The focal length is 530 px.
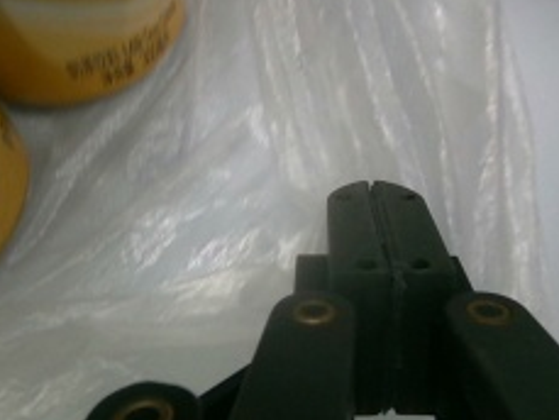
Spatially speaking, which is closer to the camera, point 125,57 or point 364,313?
point 364,313

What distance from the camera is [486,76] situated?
13.2cm

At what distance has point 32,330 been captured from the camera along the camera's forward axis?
0.101 m

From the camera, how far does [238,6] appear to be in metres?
0.147

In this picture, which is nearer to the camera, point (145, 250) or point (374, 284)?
point (374, 284)

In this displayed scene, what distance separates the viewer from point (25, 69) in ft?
0.391

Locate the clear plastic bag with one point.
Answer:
[377, 59]

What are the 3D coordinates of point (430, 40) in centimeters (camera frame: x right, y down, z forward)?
(4.2, -4.7, 14.1)

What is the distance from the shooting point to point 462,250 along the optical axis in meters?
0.114

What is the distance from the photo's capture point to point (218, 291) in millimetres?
106

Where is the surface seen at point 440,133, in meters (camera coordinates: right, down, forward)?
(0.039, -0.019, 0.126)

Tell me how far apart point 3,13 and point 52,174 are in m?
0.033

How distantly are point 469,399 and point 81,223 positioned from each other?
0.082 metres

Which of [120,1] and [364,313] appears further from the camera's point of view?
[120,1]

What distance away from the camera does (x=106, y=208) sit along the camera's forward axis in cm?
11.3

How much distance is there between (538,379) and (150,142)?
0.094 meters

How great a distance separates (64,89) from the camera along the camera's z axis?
126mm
